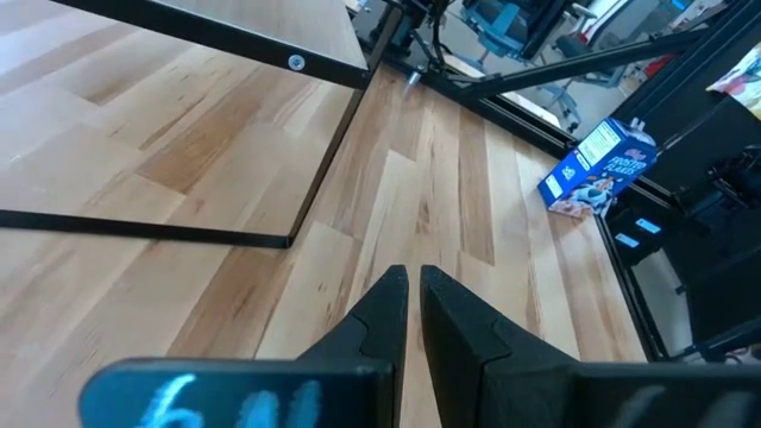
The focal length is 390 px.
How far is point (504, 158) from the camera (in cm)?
53.6
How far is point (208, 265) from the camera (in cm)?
24.4
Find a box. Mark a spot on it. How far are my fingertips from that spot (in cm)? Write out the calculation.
Where the fingertips would meet: pixel (419, 284), depth ≈ 11.0 cm
Box: pixel (614, 155), depth ≈ 43.4 cm
Ahead = object depth − fingertip depth = 43.4 − 11.0 = 32.4 cm
Right of the fingertips ≈ 25.2 cm
Down from the fingertips ≈ -9.0 cm
Distance = √(ahead² + right² + down²) = √(32.4² + 25.2² + (-9.0)²) = 42.0 cm
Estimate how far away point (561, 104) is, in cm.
348.8
